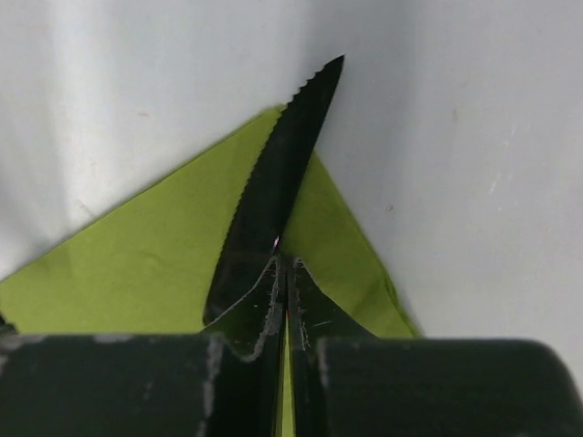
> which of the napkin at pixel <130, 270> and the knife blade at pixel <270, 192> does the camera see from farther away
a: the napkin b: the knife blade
a
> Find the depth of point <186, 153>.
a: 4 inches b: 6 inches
b
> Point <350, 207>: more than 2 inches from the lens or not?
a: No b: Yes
b
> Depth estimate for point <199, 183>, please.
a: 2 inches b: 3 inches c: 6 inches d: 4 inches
c
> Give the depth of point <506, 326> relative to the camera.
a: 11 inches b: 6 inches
b
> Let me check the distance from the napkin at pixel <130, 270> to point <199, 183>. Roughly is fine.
2 inches
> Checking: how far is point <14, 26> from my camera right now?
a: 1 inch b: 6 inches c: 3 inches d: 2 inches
b
